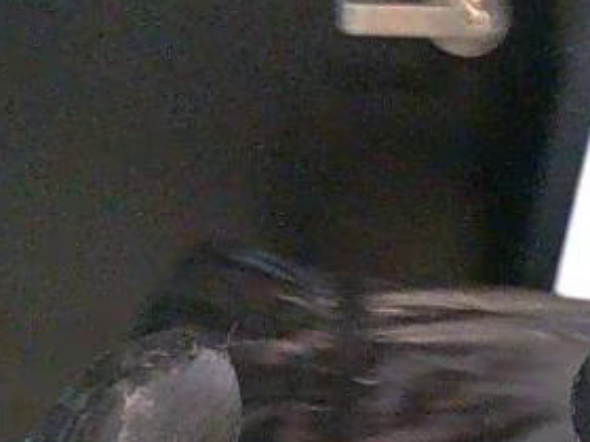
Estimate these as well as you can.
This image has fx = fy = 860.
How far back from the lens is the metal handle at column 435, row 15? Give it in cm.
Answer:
About 68.3 centimetres
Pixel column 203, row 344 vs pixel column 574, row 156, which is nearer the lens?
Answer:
Pixel column 203, row 344
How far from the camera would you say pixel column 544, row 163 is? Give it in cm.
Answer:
About 68.8 centimetres
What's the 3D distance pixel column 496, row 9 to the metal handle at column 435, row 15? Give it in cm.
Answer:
About 4.7 centimetres
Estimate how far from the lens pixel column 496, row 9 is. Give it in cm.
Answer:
About 68.1 centimetres
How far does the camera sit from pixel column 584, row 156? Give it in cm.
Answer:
About 66.9 centimetres
